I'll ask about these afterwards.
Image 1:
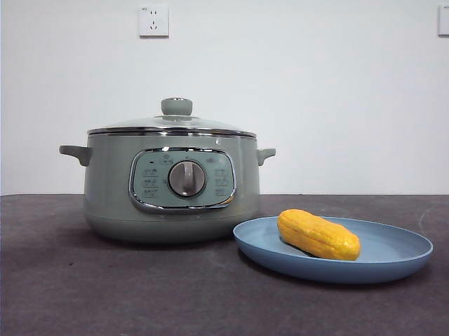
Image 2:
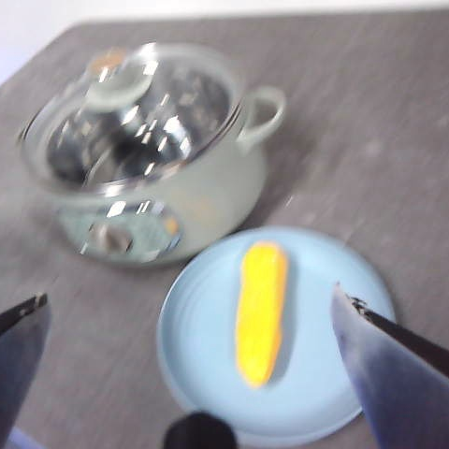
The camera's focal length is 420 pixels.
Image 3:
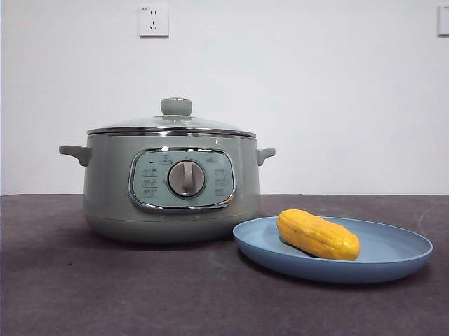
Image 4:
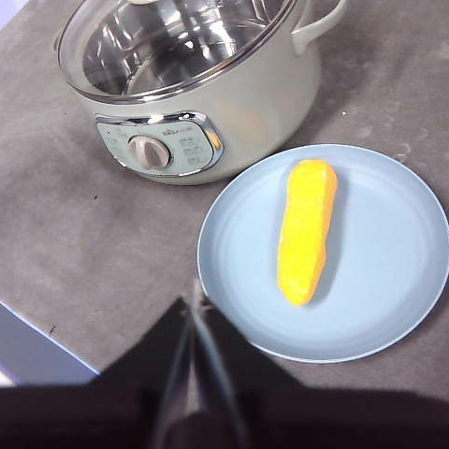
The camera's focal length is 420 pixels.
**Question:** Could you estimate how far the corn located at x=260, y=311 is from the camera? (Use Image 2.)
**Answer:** 35.7 centimeters.

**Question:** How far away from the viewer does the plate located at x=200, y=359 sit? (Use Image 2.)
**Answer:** 37.8 centimeters.

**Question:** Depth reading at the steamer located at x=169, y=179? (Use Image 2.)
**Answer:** 36.1 centimeters.

